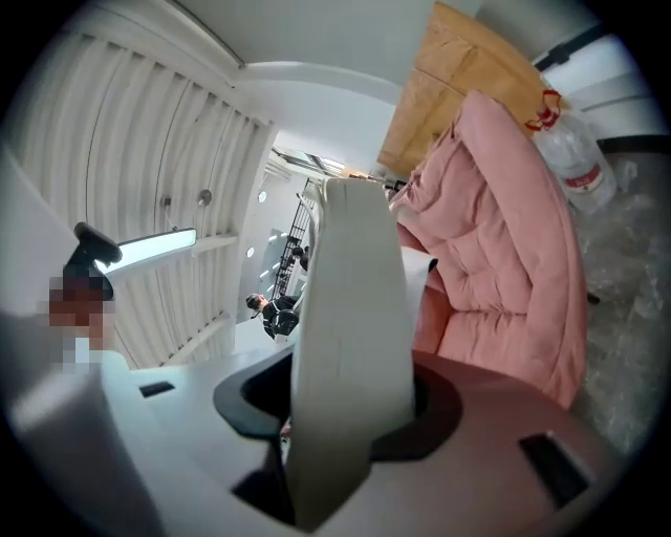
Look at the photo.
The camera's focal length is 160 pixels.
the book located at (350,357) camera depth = 6 cm
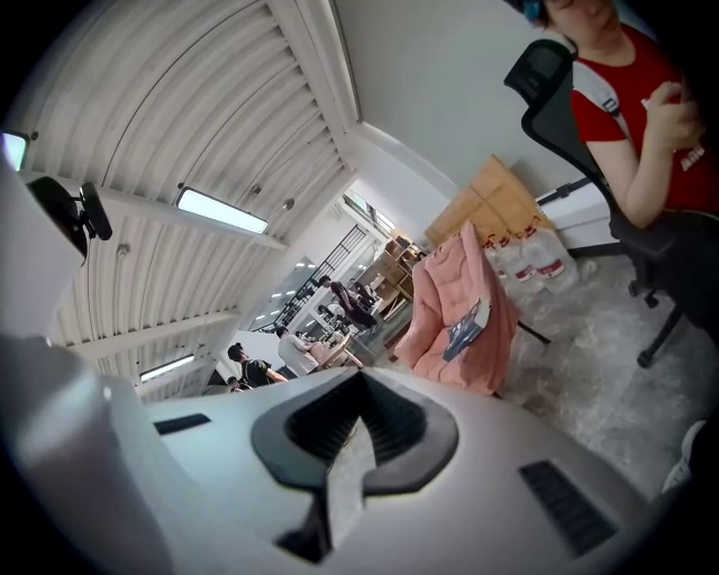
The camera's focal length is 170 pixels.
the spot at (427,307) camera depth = 105 cm
